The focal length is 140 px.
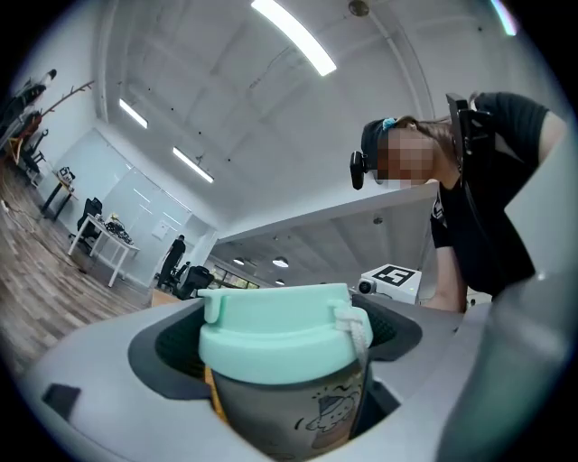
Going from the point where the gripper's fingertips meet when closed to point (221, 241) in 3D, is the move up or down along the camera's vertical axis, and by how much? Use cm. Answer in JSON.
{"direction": "down", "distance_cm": 25.6}

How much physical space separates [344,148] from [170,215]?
4.451 meters

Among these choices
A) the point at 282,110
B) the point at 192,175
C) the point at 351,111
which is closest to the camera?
the point at 351,111

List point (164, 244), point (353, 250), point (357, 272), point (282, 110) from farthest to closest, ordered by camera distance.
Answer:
point (357, 272) → point (353, 250) → point (164, 244) → point (282, 110)

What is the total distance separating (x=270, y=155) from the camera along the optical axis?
2958mm

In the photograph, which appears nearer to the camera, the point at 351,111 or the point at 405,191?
the point at 405,191

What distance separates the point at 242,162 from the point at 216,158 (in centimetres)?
80.8

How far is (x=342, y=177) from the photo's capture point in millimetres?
1879

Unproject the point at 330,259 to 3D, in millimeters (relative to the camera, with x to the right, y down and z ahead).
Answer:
(2085, 1358, 6372)

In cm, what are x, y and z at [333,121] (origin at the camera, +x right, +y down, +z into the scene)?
(83.8, -198.1, 198.9)

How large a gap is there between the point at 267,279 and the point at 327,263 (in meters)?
3.259

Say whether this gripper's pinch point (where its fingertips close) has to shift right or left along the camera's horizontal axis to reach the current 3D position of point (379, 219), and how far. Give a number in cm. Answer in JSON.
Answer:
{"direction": "right", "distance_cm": 188.0}

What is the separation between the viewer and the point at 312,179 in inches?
94.64

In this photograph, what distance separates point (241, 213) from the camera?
3.901 metres

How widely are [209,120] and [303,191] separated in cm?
279.3

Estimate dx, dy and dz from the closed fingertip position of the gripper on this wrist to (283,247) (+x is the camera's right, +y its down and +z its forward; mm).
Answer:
(-191, 719, 6318)

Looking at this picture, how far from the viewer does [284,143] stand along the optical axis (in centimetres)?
263.8

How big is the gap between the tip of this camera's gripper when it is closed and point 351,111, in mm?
2861

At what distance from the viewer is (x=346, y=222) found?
401.0 centimetres

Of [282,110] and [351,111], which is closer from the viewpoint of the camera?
[351,111]

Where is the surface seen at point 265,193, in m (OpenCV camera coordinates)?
(-0.581, -1.008, 3.524)

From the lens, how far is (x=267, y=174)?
3.423 meters

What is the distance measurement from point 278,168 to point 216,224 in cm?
251.7

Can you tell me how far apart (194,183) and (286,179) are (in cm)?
283.8

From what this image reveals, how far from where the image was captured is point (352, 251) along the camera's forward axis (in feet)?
17.157

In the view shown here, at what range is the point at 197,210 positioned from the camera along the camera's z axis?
11.733 feet

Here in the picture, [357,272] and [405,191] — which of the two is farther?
[357,272]
